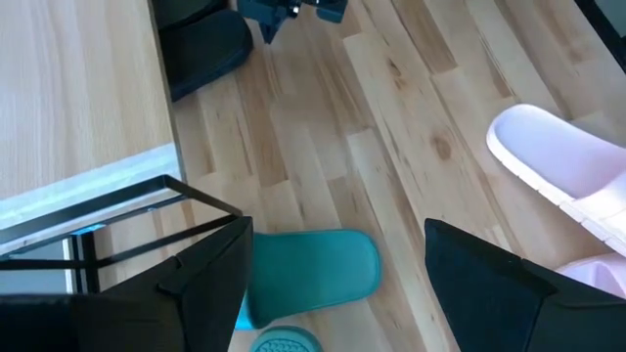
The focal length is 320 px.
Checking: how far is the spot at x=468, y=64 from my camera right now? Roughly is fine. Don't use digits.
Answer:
forty-three centimetres
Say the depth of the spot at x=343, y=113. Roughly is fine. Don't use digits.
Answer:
forty-three centimetres
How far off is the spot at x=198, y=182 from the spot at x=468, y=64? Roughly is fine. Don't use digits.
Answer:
forty centimetres
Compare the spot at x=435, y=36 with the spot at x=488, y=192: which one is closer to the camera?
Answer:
the spot at x=488, y=192
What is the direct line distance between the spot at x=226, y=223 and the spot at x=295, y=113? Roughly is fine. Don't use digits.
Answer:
seventeen centimetres
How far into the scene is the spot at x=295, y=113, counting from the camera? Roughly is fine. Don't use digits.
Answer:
forty-four centimetres
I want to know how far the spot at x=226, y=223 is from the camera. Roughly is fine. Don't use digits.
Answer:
forty-one centimetres
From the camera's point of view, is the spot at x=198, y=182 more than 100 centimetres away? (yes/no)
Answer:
no
